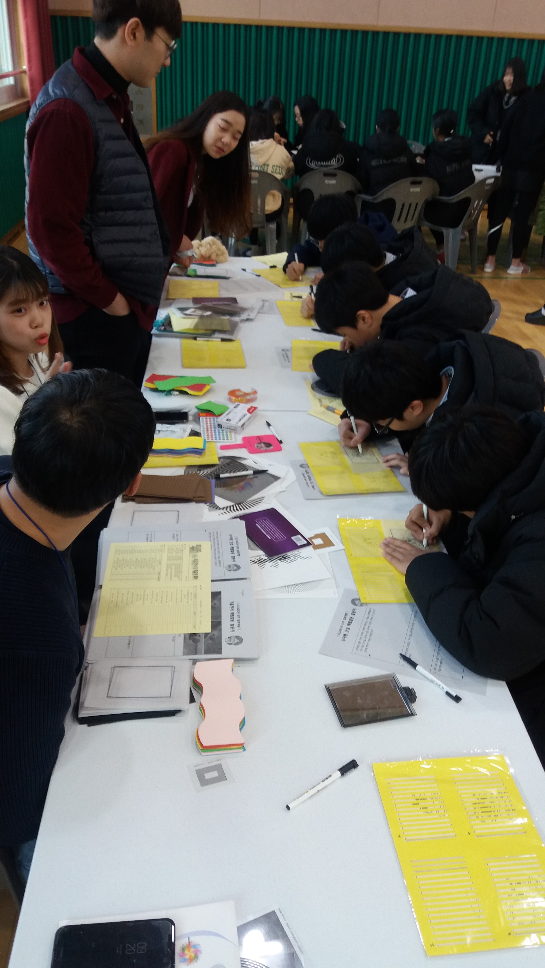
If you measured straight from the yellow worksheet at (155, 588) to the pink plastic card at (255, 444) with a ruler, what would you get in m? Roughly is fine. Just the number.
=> 0.7
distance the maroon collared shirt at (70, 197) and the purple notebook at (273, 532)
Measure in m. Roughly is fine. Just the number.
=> 1.0
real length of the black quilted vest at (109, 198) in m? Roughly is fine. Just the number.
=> 0.7
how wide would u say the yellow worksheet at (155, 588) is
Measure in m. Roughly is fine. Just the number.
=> 0.2
